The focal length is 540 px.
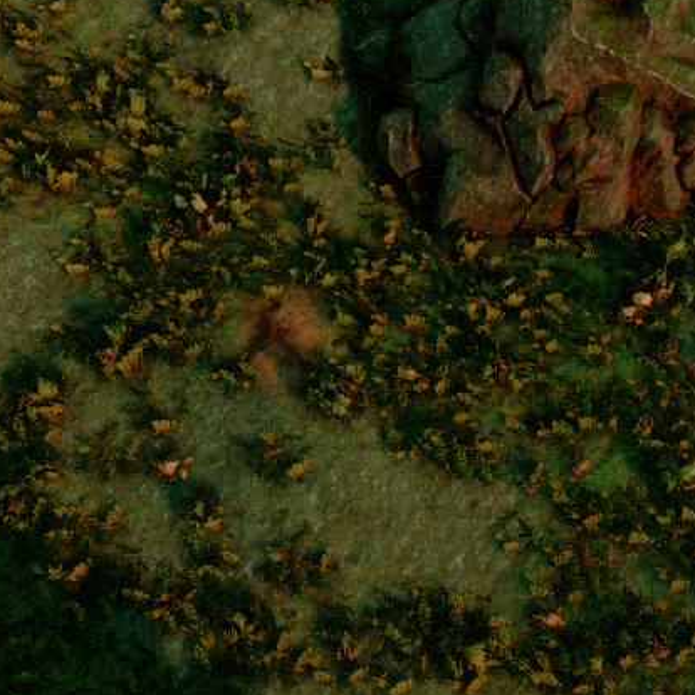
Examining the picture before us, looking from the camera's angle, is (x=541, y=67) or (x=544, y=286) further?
(x=544, y=286)

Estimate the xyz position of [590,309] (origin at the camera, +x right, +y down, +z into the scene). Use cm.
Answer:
(363, -52, 807)

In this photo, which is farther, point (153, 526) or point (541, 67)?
point (541, 67)

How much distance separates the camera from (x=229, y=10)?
8.63 meters

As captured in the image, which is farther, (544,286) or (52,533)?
(544,286)

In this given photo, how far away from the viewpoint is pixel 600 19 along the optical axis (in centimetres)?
694

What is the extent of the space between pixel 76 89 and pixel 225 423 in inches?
205

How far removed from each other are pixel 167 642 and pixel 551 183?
787 cm

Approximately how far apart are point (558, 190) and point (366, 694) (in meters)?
7.24

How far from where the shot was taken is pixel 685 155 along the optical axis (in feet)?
26.3

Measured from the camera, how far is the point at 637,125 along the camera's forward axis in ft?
24.6

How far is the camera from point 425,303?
784cm

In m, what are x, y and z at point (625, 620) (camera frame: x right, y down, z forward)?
(3.51, 3.46, 6.36)

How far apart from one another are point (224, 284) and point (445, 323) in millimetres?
3111

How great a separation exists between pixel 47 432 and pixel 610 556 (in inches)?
284

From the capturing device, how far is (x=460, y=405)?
23.5ft

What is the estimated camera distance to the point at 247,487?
6499mm

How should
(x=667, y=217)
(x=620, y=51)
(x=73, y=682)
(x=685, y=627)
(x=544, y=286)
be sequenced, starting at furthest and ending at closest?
1. (x=667, y=217)
2. (x=544, y=286)
3. (x=620, y=51)
4. (x=685, y=627)
5. (x=73, y=682)

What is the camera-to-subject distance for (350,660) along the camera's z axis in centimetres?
612

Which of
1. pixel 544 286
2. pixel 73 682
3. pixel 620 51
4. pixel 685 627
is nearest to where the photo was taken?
pixel 73 682

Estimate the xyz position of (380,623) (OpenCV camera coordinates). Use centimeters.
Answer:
(41, 343, 627)

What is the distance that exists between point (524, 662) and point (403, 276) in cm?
544

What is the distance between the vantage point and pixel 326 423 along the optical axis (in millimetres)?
6744
